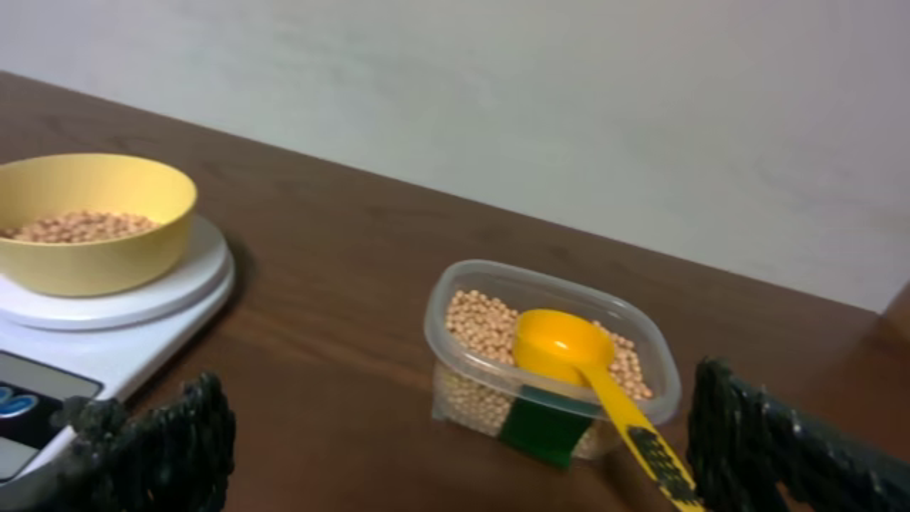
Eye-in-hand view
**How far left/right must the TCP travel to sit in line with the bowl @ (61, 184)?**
26.6 cm left

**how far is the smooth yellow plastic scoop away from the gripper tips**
roughly 21.4 cm

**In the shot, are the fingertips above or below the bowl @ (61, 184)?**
below

